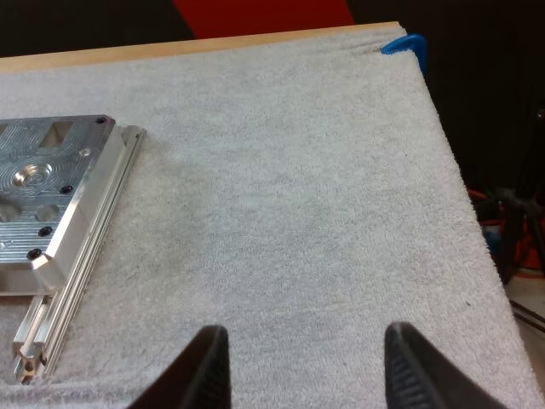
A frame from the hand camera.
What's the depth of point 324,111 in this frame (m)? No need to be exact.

approximately 0.57 m

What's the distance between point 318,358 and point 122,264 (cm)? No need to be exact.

approximately 19 cm

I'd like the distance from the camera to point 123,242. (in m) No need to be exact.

approximately 0.46 m

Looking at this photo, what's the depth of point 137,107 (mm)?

approximately 609 mm

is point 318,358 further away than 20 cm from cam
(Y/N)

Y

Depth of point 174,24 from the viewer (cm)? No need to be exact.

approximately 102 cm

